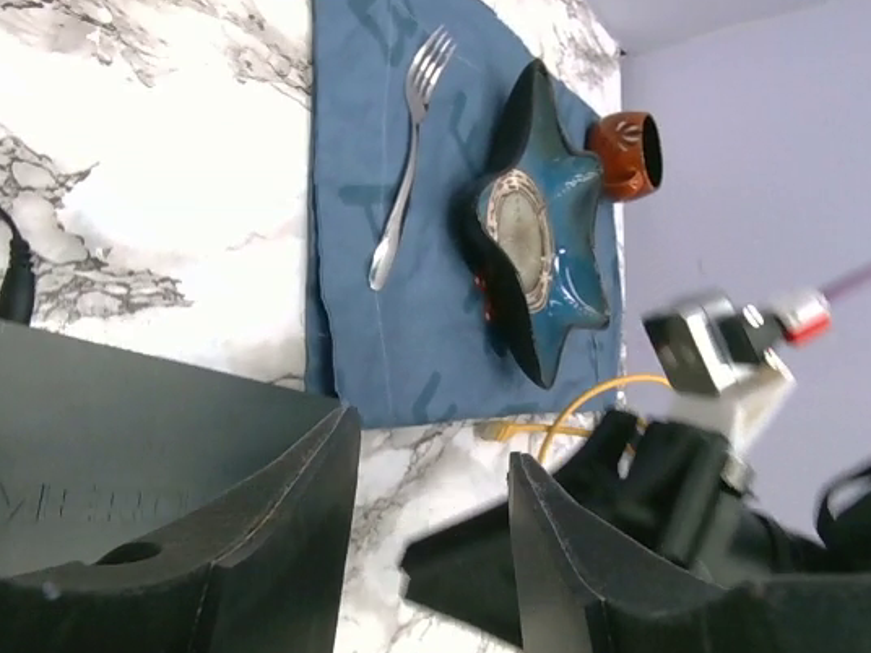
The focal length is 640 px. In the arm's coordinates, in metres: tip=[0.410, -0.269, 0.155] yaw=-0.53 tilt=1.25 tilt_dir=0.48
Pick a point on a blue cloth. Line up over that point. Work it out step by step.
Blue cloth: pixel (350, 233)
Going straight down, the gripper lands at: (149, 454)
Error right in the image ≈ 0.112 m
Error up in the image ≈ 0.105 m
Image right, in the arm's axes = (cos(yaw), sin(yaw)) = (cos(-0.53), sin(-0.53)) = (0.863, -0.506)
Image up, in the arm's axes = (-sin(yaw), cos(yaw)) = (0.506, 0.863)
Move = error right · image right + error up · image up = 0.112 · (0.863, -0.506) + 0.105 · (0.506, 0.863) = (0.150, 0.034) m
Goal = tip + move = (0.410, -0.269) + (0.150, 0.034) = (0.560, -0.235) m
Distance to move = √(0.150² + 0.034²) = 0.154 m
Already lined up (within 0.02 m)? 0.154 ≥ 0.02, so no
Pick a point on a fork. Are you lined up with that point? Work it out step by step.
Fork: pixel (420, 95)
Going straight down, the gripper lands at: (149, 454)
Error right in the image ≈ 0.166 m
Error up in the image ≈ 0.201 m
Image right, in the arm's axes = (cos(yaw), sin(yaw)) = (cos(-0.53), sin(-0.53)) = (0.863, -0.506)
Image up, in the arm's axes = (-sin(yaw), cos(yaw)) = (0.506, 0.863)
Move = error right · image right + error up · image up = 0.166 · (0.863, -0.506) + 0.201 · (0.506, 0.863) = (0.245, 0.089) m
Goal = tip + move = (0.410, -0.269) + (0.245, 0.089) = (0.655, -0.180) m
Distance to move = √(0.245² + 0.089²) = 0.261 m
Lined up (within 0.02 m)? 0.261 ≥ 0.02, so no
